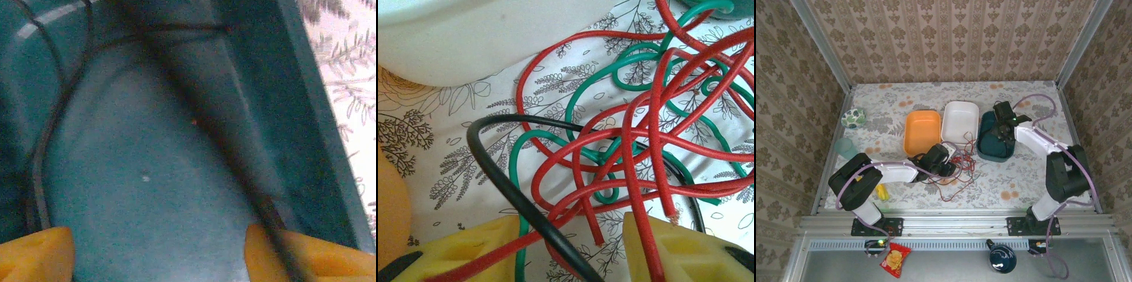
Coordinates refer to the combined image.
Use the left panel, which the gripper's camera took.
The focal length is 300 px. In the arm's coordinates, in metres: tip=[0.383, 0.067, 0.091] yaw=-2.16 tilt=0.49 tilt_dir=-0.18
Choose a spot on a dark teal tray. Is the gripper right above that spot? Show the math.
Dark teal tray: at (313, 90)
Where the gripper would land: (186, 192)
Offset right in the picture ≈ 0.049 m
Offset up in the picture ≈ 0.046 m
Picture right, in the arm's axes = (cos(yaw), sin(yaw)) = (cos(-2.16), sin(-2.16)) = (-0.556, -0.831)
Picture up, in the arm's axes = (-sin(yaw), cos(yaw)) = (0.831, -0.556)
Move = offset right * picture right + offset up * picture up = 0.049 * (-0.556, -0.831) + 0.046 * (0.831, -0.556) = (0.011, -0.066) m
Goal = tip + move = (0.383, 0.067) + (0.011, -0.066) = (0.394, 0.001) m
Distance to move = sqrt(0.011^2 + (-0.066)^2) = 0.067 m
Lined up (within 0.02 m)? 0.067 >= 0.02, so no
